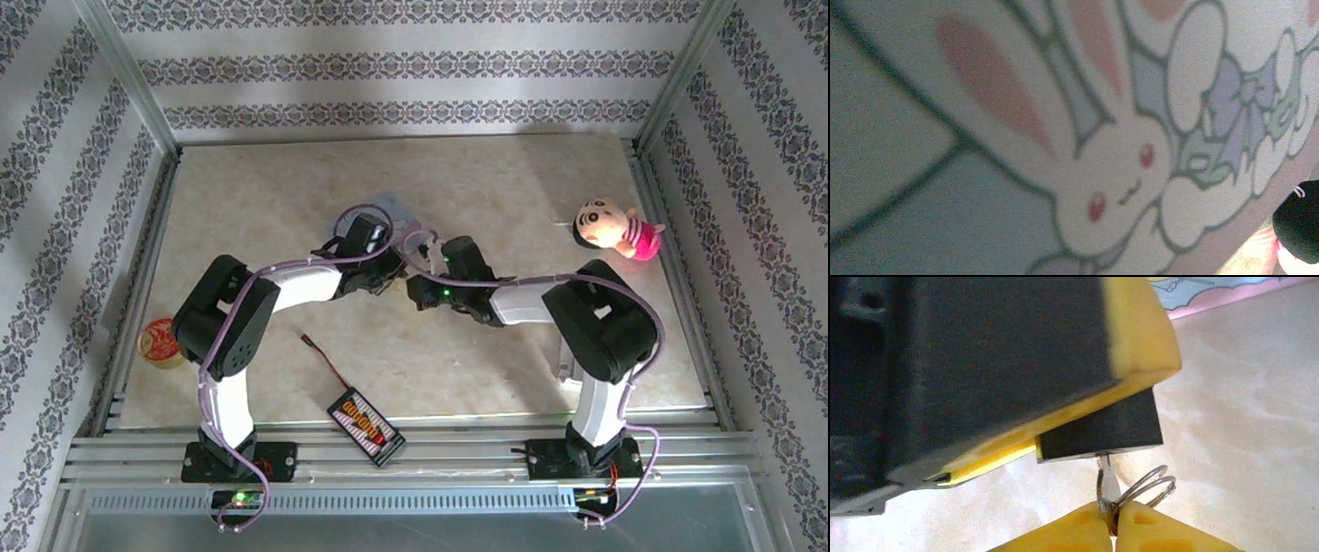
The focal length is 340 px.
distance gripper fingertips→the padlock located at <1100, 430>, in inches? Answer in JSON.
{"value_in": 1.1}
